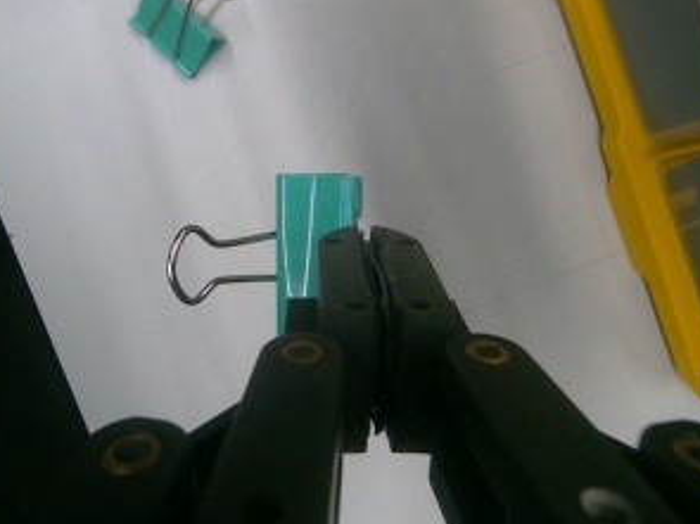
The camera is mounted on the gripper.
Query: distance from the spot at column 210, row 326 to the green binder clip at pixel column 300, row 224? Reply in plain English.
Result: Around 17.2 cm, point to point.
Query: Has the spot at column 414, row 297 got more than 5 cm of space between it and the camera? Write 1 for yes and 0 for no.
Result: 1
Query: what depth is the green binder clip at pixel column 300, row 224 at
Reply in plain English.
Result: The camera is 12.2 cm from the green binder clip at pixel column 300, row 224.
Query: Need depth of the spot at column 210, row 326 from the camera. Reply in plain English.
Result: I'd estimate 27.6 cm.
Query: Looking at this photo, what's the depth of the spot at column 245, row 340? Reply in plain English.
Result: About 27.9 cm.
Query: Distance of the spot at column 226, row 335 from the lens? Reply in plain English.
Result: 27.8 cm from the camera.
